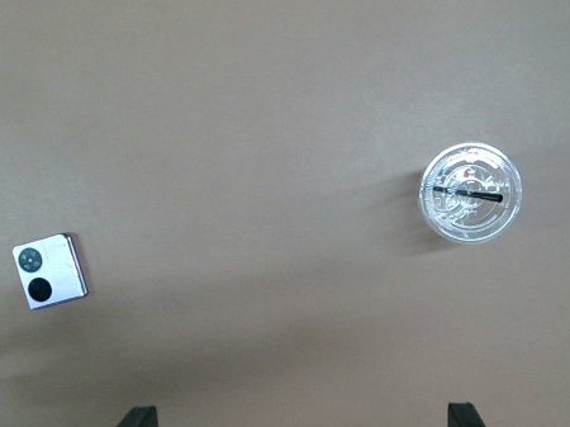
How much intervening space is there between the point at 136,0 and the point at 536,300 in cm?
62.7

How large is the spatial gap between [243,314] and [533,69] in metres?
0.47

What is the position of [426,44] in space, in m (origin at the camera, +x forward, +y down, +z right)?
(0.588, -0.205, 0.172)

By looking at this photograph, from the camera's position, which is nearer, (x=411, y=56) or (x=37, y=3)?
(x=411, y=56)

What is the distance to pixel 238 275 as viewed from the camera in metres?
0.64

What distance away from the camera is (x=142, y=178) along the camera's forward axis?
2.138 feet

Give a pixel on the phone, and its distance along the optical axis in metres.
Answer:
(50, 270), 0.670 metres

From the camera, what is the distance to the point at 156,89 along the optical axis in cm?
64.2

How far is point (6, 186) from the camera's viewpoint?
681mm

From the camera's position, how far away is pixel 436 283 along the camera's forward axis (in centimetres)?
60.1

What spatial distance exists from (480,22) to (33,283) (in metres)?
0.66

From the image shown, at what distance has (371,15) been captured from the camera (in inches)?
23.47

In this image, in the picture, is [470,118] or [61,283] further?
[61,283]

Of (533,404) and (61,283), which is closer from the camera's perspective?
(533,404)

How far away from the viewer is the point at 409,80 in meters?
0.59

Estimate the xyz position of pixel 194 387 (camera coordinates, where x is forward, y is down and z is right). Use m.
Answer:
(0.657, 0.231, -0.119)

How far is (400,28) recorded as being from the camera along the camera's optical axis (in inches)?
23.29

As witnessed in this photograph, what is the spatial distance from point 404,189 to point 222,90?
25.9 centimetres
